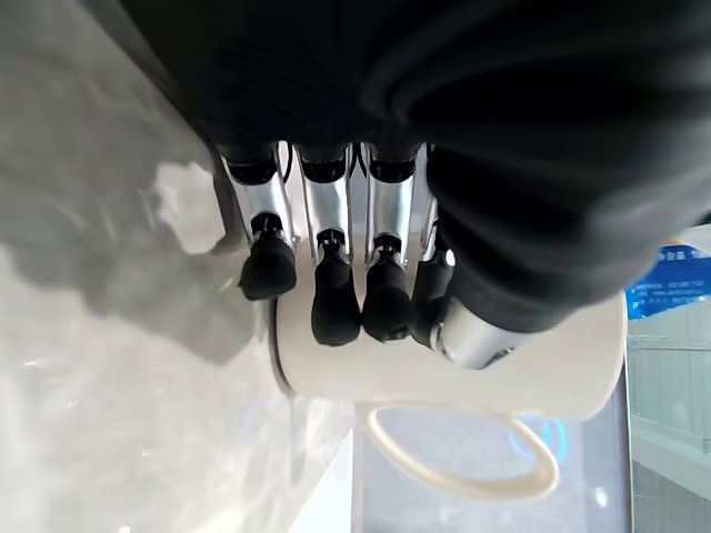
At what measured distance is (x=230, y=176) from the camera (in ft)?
0.38

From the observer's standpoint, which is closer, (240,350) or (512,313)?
(512,313)

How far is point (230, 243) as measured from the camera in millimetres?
115

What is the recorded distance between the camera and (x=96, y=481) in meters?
0.07

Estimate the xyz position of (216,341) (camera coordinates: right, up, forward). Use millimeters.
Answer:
(-45, -16, 106)

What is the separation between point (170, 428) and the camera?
86mm

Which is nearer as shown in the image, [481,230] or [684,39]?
[684,39]

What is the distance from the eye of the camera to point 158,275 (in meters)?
0.08

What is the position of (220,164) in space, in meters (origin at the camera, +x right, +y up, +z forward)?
(-0.045, 0.040, 0.112)

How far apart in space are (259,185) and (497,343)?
0.295 ft

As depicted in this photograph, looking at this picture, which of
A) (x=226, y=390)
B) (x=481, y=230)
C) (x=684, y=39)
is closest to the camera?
(x=684, y=39)

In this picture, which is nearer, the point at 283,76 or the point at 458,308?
the point at 283,76

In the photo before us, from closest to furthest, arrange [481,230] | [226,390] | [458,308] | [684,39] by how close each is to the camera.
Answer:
[684,39] < [481,230] < [458,308] < [226,390]

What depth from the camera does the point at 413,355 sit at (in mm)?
150

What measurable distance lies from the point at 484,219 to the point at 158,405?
8.2cm

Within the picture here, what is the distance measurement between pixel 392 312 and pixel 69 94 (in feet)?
0.33

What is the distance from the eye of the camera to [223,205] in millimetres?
113

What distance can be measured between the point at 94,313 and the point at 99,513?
0.127ft

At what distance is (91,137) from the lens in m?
0.06

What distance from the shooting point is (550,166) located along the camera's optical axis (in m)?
0.05

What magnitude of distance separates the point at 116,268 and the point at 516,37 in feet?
0.25

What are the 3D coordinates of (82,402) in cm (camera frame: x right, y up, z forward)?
(-4.9, -2.0, 6.2)

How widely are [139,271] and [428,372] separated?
11.6cm
